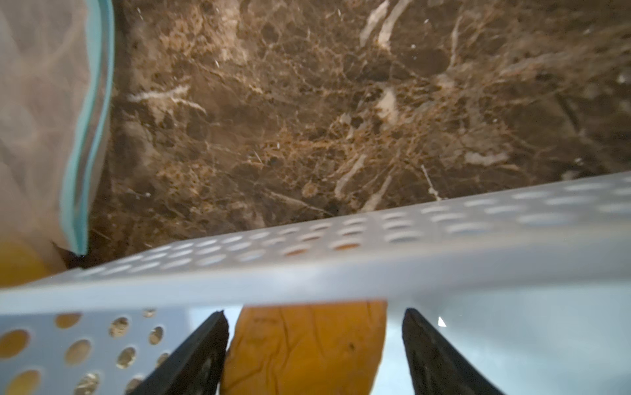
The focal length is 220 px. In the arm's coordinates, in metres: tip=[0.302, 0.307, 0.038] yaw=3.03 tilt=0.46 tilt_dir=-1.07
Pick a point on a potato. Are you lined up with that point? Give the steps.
Potato: at (304, 349)
Going straight down, the gripper lands at: (315, 322)
Gap right in the picture ≈ 0.004 m
Gap up in the picture ≈ 0.010 m, after correcting for the viewing angle (in raw pixels, the point is below the landing spot)
Picture right, in the arm's axes = (cos(yaw), sin(yaw)) = (cos(3.03), sin(3.03)) = (-0.994, 0.111)
Picture up, in the arm's axes = (-sin(yaw), cos(yaw)) = (-0.111, -0.994)
Move = gap right × picture right + gap up × picture up = 0.004 × (-0.994, 0.111) + 0.010 × (-0.111, -0.994) = (-0.005, -0.009) m
New position = tip + move = (0.302, 0.307) + (-0.005, -0.009) = (0.297, 0.298) m
Length of the move = √((-0.005)² + (-0.009)²) = 0.010 m
Lined up (within 0.02 m)? 0.010 < 0.02, so yes
